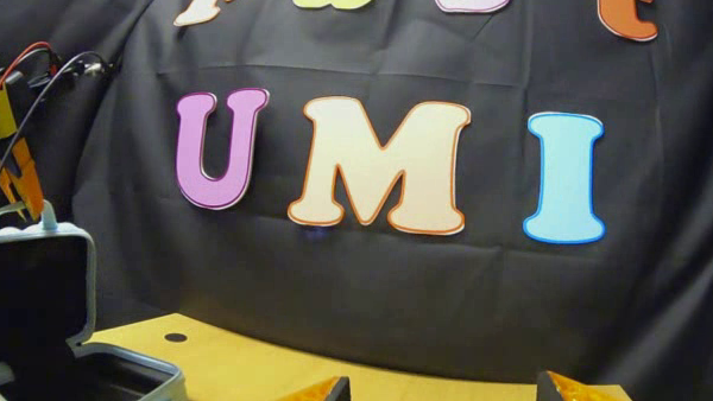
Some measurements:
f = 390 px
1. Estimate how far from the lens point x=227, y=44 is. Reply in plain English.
From where the picture was taken, point x=227, y=44 is about 97.2 centimeters away.
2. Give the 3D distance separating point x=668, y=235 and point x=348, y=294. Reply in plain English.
As the crow flies, point x=668, y=235 to point x=348, y=294 is 72.6 centimeters.
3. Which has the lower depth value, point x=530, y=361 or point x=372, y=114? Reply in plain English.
Of point x=372, y=114 and point x=530, y=361, the one nearer the lens is point x=530, y=361.
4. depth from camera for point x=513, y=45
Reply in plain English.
Point x=513, y=45 has a depth from the camera of 78.5 centimeters.
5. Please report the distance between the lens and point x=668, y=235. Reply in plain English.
The distance from the camera to point x=668, y=235 comes out to 61.3 centimeters.
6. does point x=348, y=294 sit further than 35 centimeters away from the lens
Yes.
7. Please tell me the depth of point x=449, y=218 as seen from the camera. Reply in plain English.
From the viewpoint of this photo, point x=449, y=218 is 74.7 centimeters away.
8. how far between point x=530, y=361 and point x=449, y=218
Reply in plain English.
Point x=530, y=361 and point x=449, y=218 are 39.5 centimeters apart.
